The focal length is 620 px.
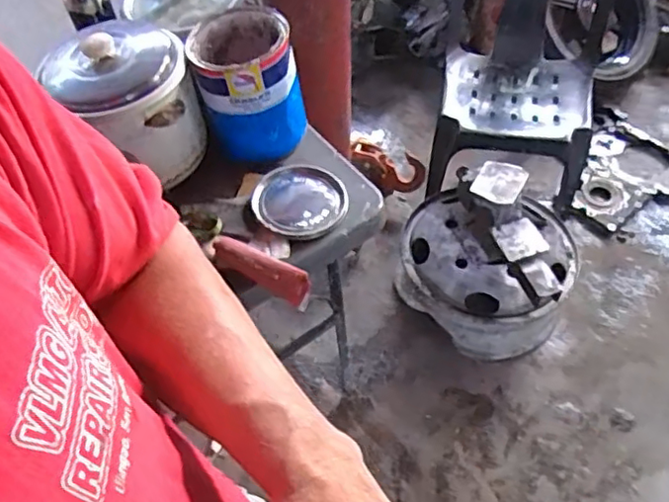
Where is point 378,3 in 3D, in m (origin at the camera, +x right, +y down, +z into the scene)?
(0.163, -0.910, 2.303)

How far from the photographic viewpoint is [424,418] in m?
1.53

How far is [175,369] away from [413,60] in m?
2.13

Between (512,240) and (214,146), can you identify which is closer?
(214,146)

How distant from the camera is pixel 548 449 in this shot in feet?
4.92

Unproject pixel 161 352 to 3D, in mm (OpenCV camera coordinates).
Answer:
(-106, 62, 378)

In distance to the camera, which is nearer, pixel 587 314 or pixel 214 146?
pixel 214 146

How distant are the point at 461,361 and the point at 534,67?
858 mm

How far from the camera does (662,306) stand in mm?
1785

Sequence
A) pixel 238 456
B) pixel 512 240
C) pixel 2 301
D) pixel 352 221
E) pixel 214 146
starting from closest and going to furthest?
1. pixel 2 301
2. pixel 238 456
3. pixel 352 221
4. pixel 214 146
5. pixel 512 240

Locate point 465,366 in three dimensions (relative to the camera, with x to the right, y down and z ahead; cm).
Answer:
(33.9, 29.7, 162.7)

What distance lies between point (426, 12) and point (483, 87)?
79.6 cm

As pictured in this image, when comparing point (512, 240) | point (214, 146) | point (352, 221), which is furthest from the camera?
point (512, 240)

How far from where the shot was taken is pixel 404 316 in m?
1.70

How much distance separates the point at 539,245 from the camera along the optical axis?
143.8 cm

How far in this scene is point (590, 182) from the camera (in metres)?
2.00

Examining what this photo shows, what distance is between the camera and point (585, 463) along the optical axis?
4.837 ft

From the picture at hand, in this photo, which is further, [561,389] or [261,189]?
[561,389]

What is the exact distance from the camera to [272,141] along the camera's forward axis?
108.5 centimetres

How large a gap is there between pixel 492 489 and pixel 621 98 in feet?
5.34

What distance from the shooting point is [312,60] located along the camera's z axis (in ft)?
4.04

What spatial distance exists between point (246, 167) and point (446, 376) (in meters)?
0.82

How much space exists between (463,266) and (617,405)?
0.51m
